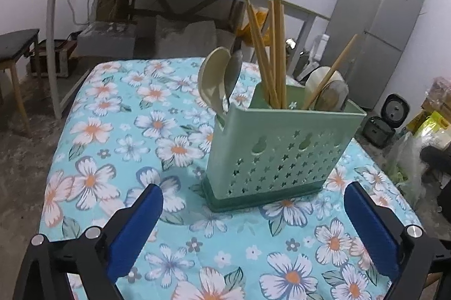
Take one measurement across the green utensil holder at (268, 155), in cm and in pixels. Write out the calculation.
True size ≈ 15.2 cm
Edges: (273, 201), (296, 86)
Size in the image = √((296 − 273)² + (201 − 86)²) = 117 px
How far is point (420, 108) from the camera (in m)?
1.764
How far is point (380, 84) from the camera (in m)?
2.083
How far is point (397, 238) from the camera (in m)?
0.063
